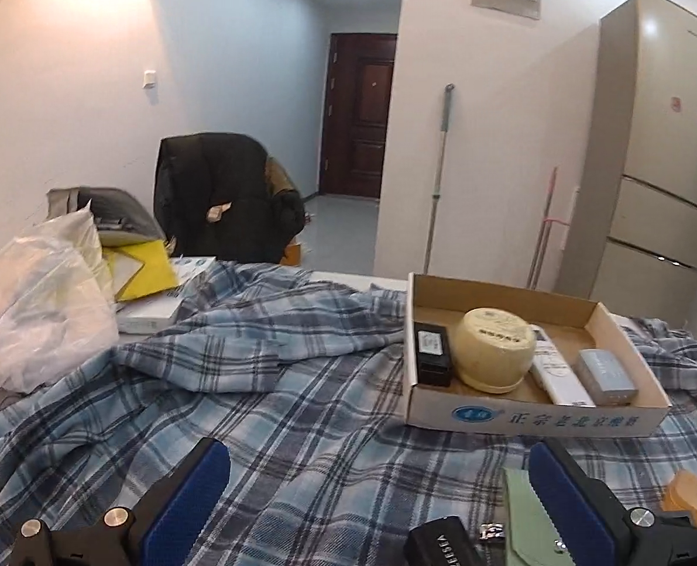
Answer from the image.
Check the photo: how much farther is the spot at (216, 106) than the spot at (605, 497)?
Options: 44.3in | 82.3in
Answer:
82.3in
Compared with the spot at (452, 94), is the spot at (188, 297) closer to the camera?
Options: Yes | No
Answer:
Yes
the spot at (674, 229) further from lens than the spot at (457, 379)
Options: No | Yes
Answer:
Yes
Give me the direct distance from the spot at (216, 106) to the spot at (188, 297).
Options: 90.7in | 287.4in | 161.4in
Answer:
90.7in
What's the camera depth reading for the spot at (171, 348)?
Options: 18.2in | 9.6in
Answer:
9.6in
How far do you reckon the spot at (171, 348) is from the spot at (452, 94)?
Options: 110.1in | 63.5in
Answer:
63.5in
